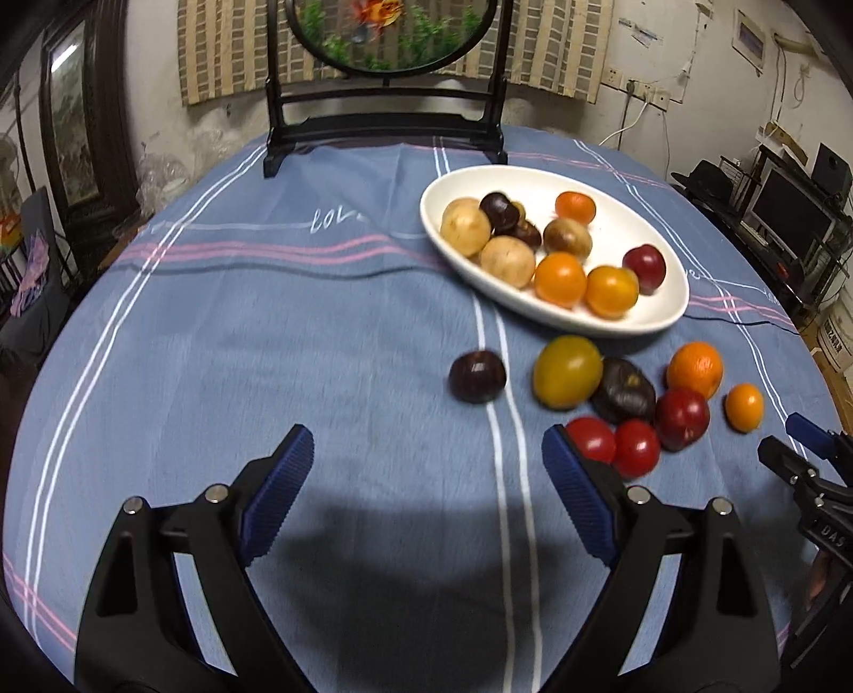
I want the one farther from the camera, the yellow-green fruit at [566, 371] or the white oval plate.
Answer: the white oval plate
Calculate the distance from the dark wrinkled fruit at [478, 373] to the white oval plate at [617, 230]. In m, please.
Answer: about 0.271 metres
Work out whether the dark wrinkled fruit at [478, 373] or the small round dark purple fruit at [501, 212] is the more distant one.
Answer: the small round dark purple fruit
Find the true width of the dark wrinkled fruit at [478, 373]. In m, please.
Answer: about 0.030 metres
